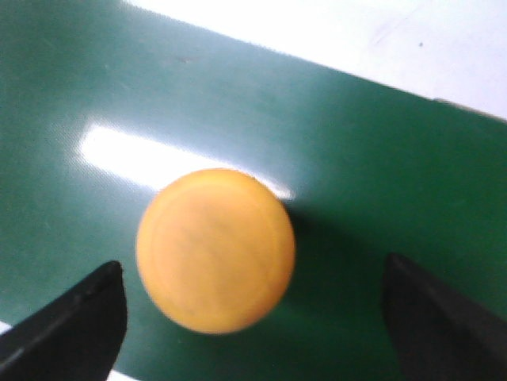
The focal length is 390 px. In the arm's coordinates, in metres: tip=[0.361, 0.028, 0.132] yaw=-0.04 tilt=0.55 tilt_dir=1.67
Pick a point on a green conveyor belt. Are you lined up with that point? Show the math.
Green conveyor belt: at (373, 182)
Spot straight below the gripper: (258, 287)
Gap right in the image ≈ 0.047 m
Gap up in the image ≈ 0.038 m
Image right, in the arm's axes = (cos(yaw), sin(yaw)) = (cos(-0.04), sin(-0.04)) = (0.999, -0.040)
Image up, in the arm's axes = (-sin(yaw), cos(yaw)) = (0.040, 0.999)
Move = gap right × image right + gap up × image up = 0.047 × (0.999, -0.040) + 0.038 × (0.040, 0.999) = (0.048, 0.036) m
Goal = tip + move = (0.361, 0.028) + (0.048, 0.036) = (0.409, 0.064) m
Length of the move = √(0.048² + 0.036²) = 0.060 m
Lined up (within 0.02 m)? 0.060 ≥ 0.02, so no
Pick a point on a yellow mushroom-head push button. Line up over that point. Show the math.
Yellow mushroom-head push button: at (215, 250)
Spot straight below the gripper: (258, 287)
Gap right in the image ≈ -0.009 m
Gap up in the image ≈ 0.012 m
Image right, in the arm's axes = (cos(yaw), sin(yaw)) = (cos(-0.04), sin(-0.04)) = (0.999, -0.040)
Image up, in the arm's axes = (-sin(yaw), cos(yaw)) = (0.040, 0.999)
Move = gap right × image right + gap up × image up = -0.009 × (0.999, -0.040) + 0.012 × (0.040, 0.999) = (-0.009, 0.012) m
Goal = tip + move = (0.361, 0.028) + (-0.009, 0.012) = (0.352, 0.040) m
Length of the move = √((-0.009)² + 0.012²) = 0.015 m
Lined up before moving (within 0.02 m)? 0.015 < 0.02, so yes
